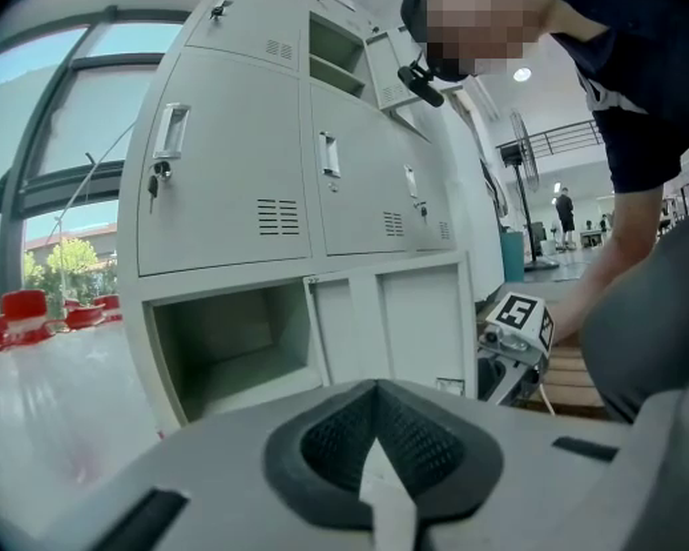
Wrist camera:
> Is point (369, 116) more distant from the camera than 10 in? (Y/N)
Y.
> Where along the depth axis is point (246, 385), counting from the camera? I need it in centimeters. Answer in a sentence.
The range from the camera to point (246, 385) is 39.5 cm.
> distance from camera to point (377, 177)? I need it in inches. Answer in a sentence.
Point (377, 177) appears at a camera distance of 18.6 in.
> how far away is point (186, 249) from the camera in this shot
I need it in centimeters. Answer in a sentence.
The distance between the lens and point (186, 249) is 24.4 cm.
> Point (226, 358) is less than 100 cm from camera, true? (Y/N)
Y.
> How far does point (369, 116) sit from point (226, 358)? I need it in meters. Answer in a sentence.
As the crow flies, point (226, 358) to point (369, 116) is 0.829 m.
